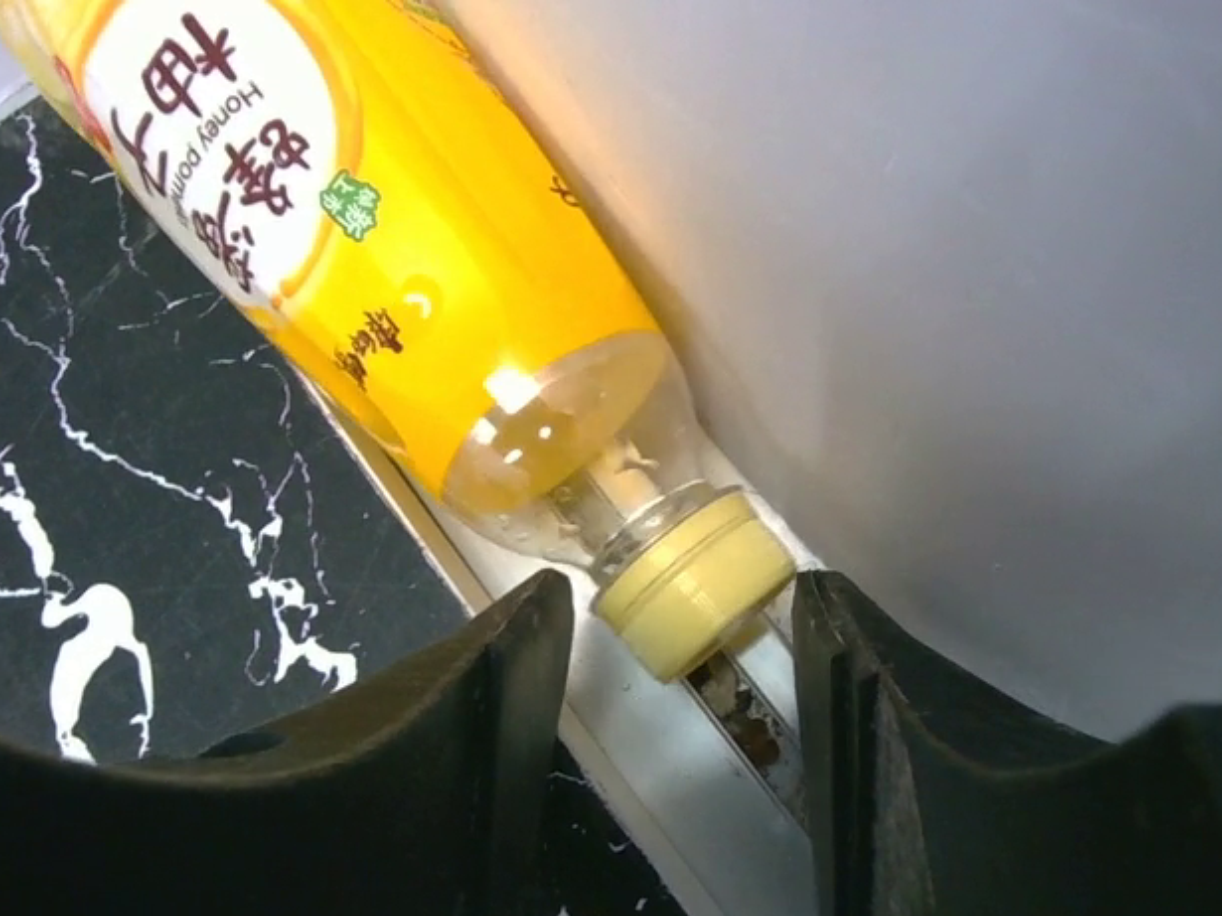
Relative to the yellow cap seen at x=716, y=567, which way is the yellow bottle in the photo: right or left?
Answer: left
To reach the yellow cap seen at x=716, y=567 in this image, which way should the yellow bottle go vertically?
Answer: down
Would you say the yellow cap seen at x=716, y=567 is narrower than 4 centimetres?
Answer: yes
